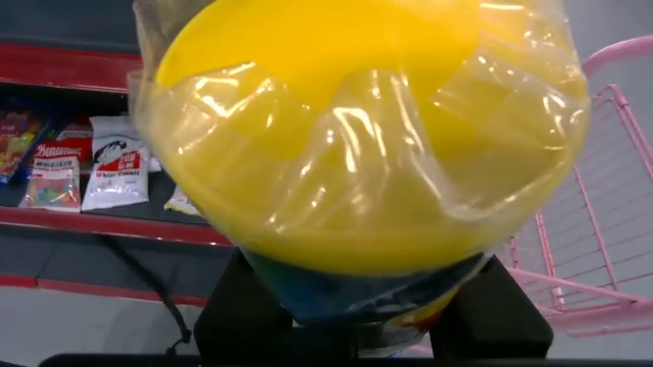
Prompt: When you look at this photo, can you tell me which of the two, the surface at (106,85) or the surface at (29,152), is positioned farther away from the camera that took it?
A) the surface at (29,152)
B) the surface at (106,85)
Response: A) the surface at (29,152)

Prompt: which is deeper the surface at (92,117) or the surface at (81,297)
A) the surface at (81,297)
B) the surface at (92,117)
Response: A) the surface at (81,297)

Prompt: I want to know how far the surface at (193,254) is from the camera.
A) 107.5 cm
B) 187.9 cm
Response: A) 107.5 cm

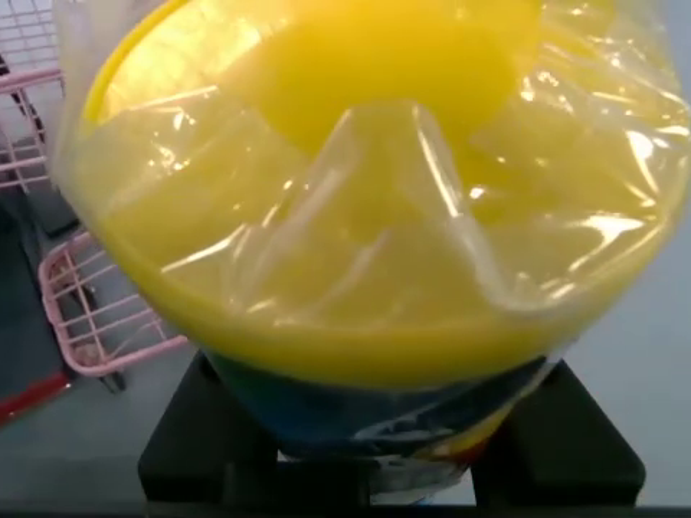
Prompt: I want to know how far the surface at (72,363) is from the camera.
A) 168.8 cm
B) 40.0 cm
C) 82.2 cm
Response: C) 82.2 cm

